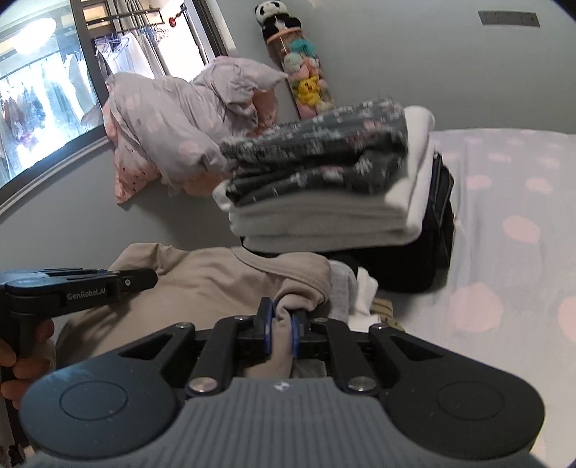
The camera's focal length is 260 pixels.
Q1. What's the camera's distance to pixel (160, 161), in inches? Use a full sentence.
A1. The z-distance from the camera to pixel (160, 161) is 34.8 inches.

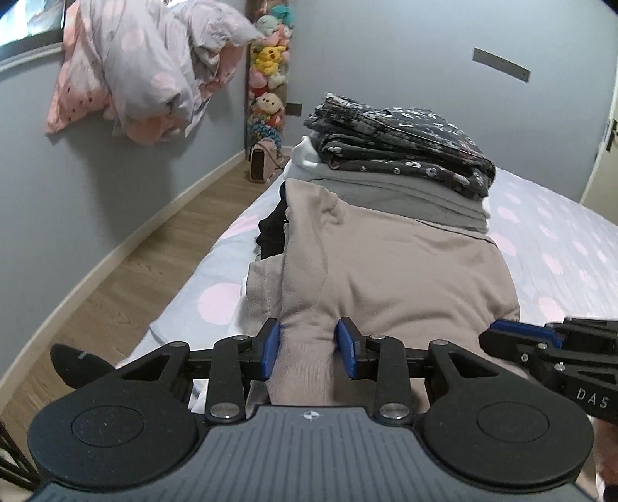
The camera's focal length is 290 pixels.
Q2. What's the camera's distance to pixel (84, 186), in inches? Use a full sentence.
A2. The z-distance from the camera to pixel (84, 186) is 30.9 inches.

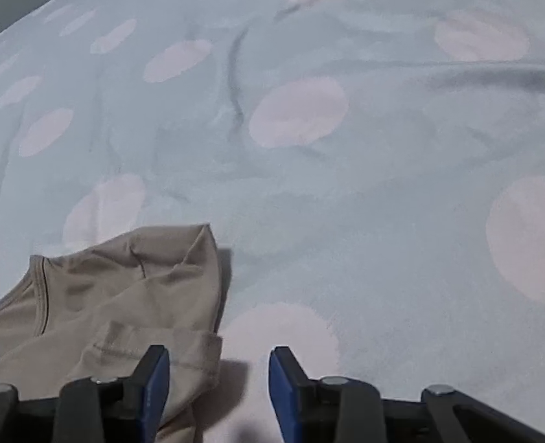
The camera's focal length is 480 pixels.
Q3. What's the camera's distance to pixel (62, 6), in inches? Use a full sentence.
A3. The z-distance from the camera to pixel (62, 6) is 33.2 inches.

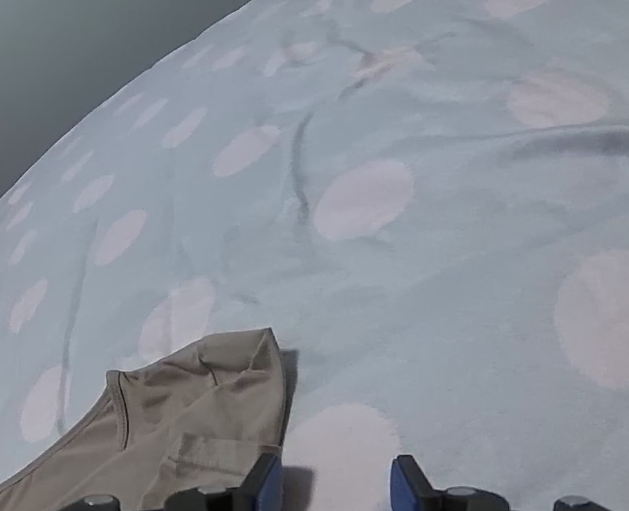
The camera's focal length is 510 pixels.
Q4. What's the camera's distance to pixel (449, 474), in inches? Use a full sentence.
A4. The z-distance from the camera to pixel (449, 474) is 7.5 inches.

